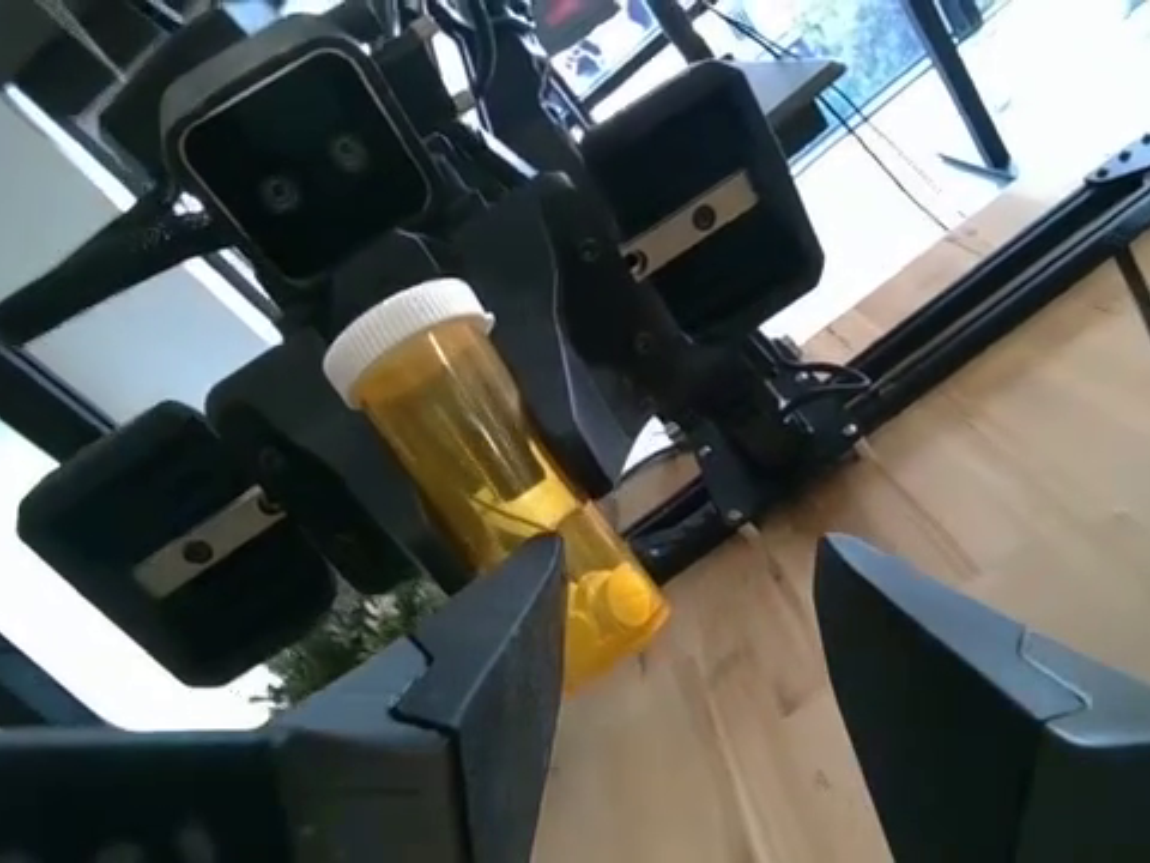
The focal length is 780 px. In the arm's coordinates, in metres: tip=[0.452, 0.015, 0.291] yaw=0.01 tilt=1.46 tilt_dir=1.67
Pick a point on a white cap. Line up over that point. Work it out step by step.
White cap: at (439, 300)
Spot straight below the gripper: below the image
Error right in the image ≈ -0.012 m
Error up in the image ≈ 0.022 m
Image right, in the arm's axes = (cos(yaw), sin(yaw)) = (cos(0.01), sin(0.01)) = (1.000, 0.010)
Image up, in the arm's axes = (-sin(yaw), cos(yaw)) = (-0.010, 1.000)
Move = error right × image right + error up × image up = -0.012 × (1.000, 0.010) + 0.022 × (-0.010, 1.000) = (-0.012, 0.022) m
Target = tip + move = (0.452, 0.015) + (-0.012, 0.022) = (0.440, 0.037) m
Distance to move = √((-0.012)² + 0.022²) = 0.025 m
Lined up to begin with (within 0.02 m)? 0.025 ≥ 0.02, so no
